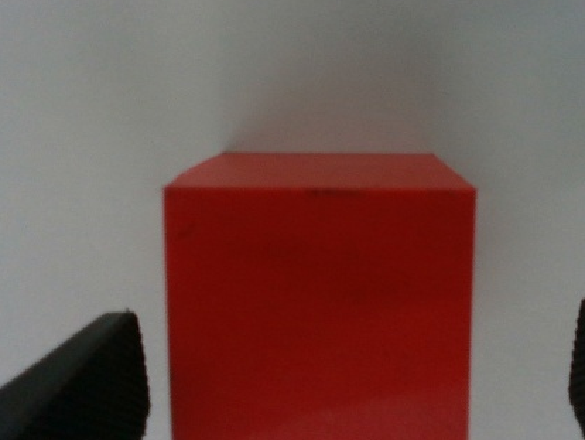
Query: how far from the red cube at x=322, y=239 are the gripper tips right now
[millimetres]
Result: 35 millimetres
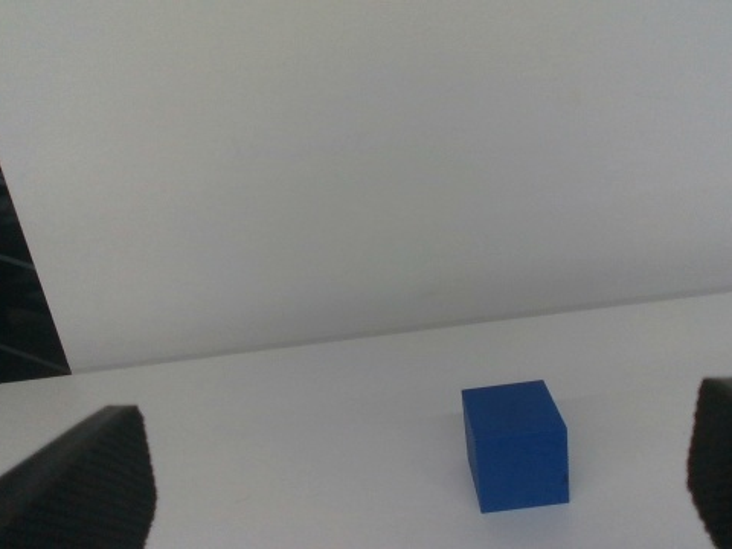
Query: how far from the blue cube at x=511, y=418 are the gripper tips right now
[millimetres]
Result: 274 millimetres
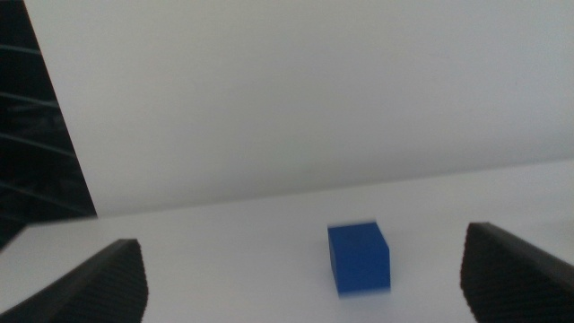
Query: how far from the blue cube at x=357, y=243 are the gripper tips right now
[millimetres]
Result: 273 millimetres
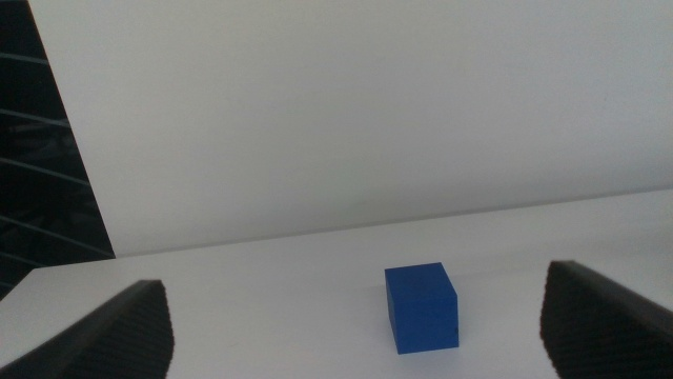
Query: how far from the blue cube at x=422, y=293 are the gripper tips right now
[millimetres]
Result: 269 millimetres
